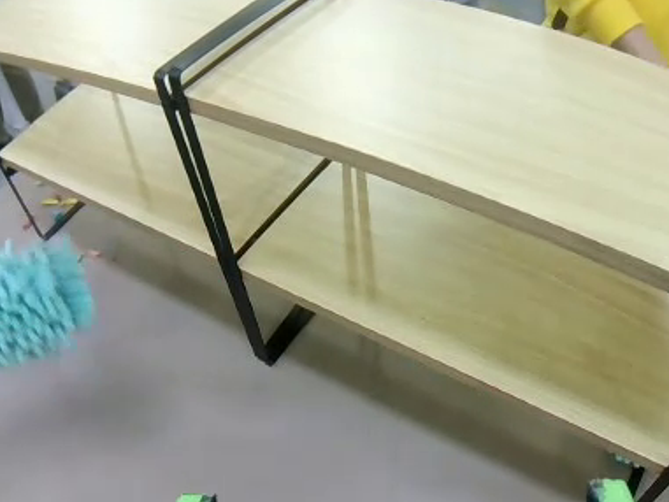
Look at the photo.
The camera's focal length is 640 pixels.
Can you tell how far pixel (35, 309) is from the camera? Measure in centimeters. It's 48.8 cm away.
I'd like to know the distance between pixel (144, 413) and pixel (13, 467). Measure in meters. Somewhere around 0.171 m.
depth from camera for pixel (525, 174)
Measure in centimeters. Approximately 33.5 cm.
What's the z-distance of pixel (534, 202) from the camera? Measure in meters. The depth is 0.320 m.
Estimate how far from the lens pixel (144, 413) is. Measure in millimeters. Somewhere near 647 mm.
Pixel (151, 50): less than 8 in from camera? No
